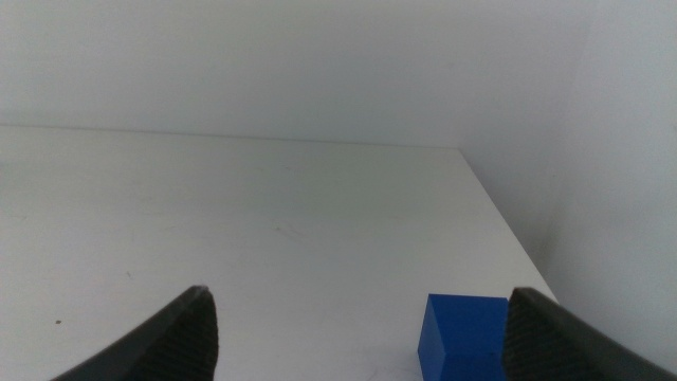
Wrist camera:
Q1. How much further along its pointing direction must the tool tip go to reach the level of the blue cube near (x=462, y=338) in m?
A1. 0.121 metres

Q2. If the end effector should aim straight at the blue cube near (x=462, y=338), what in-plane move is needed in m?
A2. 0.061 metres right, 0.098 metres down

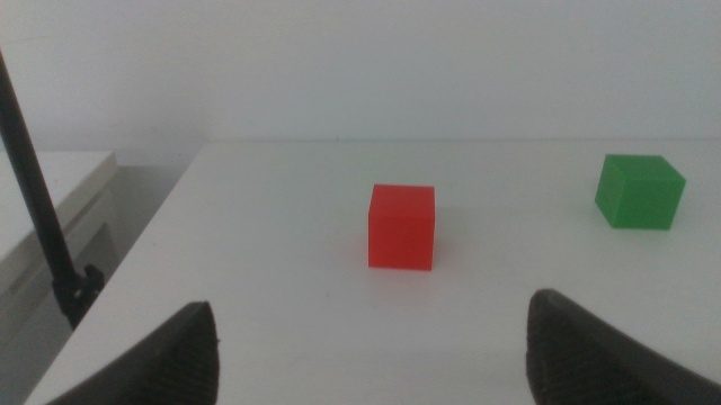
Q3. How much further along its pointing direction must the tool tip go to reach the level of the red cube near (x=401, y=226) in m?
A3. 0.268 metres

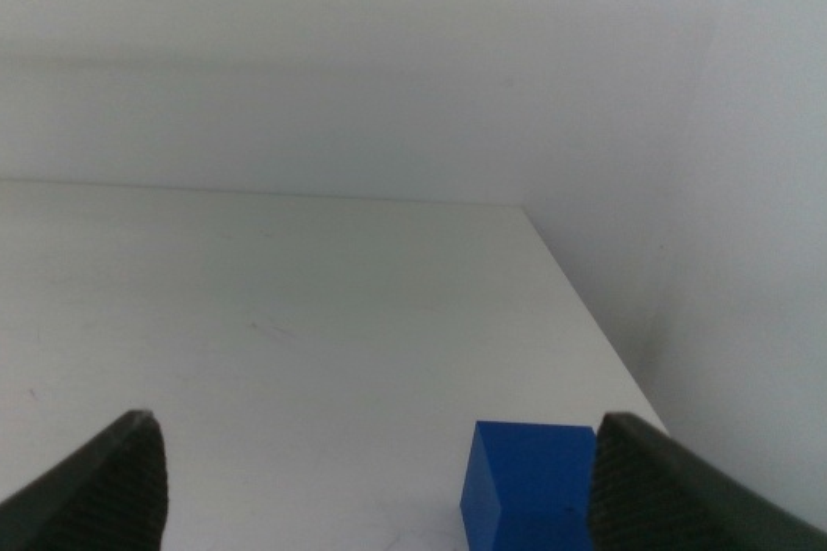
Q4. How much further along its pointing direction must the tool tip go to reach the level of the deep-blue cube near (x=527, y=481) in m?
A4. 0.123 metres

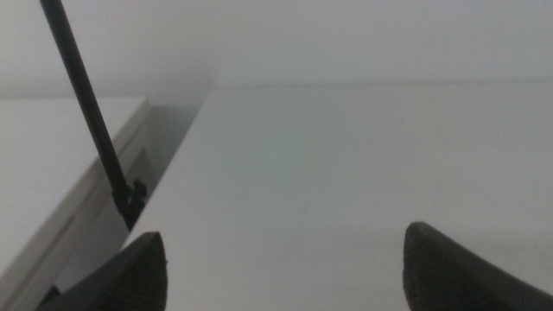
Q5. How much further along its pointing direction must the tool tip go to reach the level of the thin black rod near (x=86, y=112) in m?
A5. 0.346 metres

